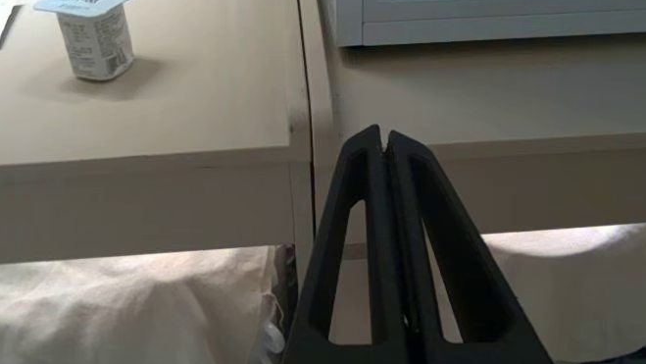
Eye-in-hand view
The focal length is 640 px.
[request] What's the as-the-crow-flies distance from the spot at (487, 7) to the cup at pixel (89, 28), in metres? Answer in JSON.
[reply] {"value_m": 0.31}
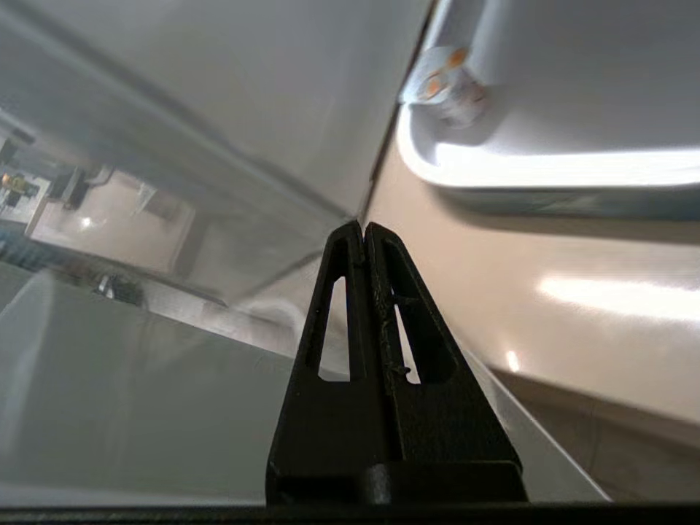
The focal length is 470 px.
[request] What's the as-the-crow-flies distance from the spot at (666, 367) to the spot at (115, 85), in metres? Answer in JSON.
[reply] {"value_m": 0.44}
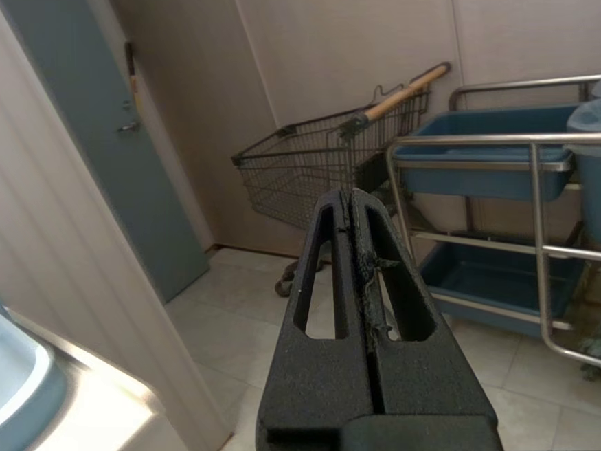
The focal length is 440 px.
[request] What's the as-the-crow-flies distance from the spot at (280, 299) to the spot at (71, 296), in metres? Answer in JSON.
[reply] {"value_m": 1.14}
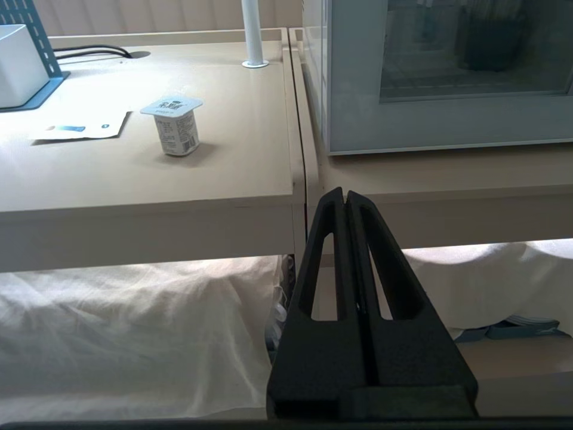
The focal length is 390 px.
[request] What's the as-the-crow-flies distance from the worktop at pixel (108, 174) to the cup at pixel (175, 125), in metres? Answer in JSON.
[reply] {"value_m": 0.11}
